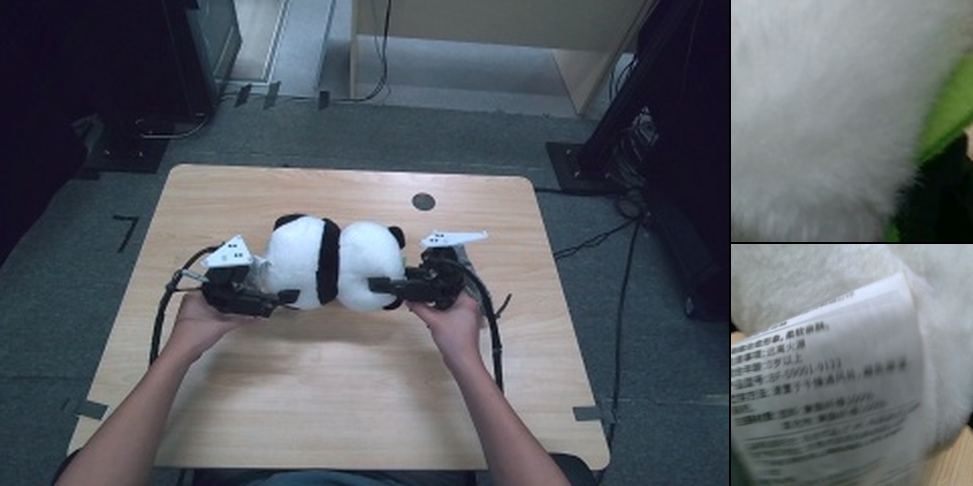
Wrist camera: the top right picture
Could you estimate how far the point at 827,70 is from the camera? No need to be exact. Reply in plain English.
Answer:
About 61 millimetres.
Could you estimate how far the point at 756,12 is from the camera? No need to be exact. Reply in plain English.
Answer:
About 58 millimetres.
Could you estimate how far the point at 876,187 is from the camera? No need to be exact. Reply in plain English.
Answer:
About 72 millimetres.
